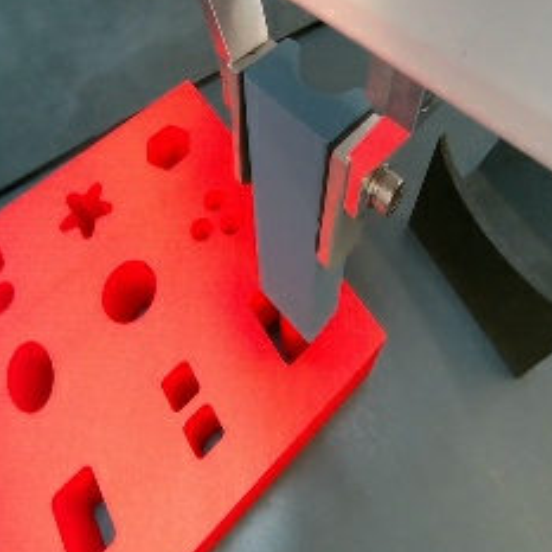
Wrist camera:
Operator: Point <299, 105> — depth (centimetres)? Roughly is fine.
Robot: 12cm
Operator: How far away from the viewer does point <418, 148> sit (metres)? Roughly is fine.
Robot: 0.34m
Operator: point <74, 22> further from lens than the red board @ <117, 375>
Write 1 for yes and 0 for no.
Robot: 1
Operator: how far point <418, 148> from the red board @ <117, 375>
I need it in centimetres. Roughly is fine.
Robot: 29cm
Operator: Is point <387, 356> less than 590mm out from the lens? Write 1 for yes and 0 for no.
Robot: 1
